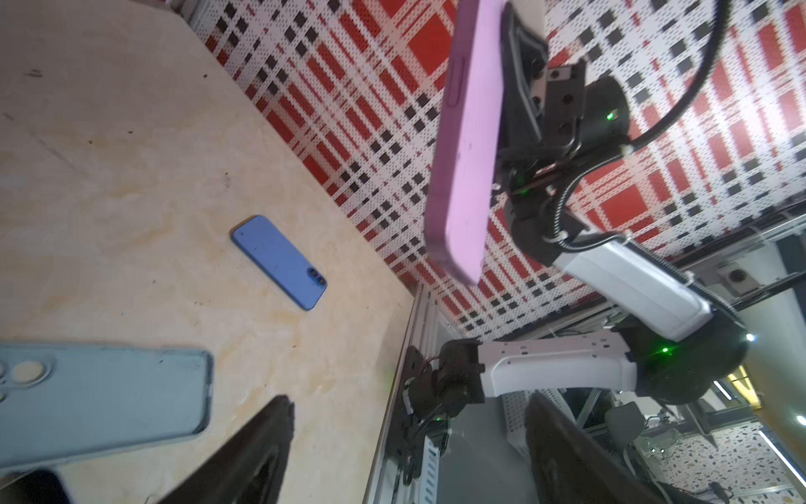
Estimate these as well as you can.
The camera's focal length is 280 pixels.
Relative position in the image: is the pink case at (460, 186) right or left of the phone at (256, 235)?
(A) right (B) left
(A) right
Toward the phone: does the pink case at (460, 186) go closer to the camera or farther from the camera?
(A) farther (B) closer
(A) farther
In the photo, which way is away from the pink case at (460, 186) for the gripper, vertically speaking?
(A) up (B) down
(B) down
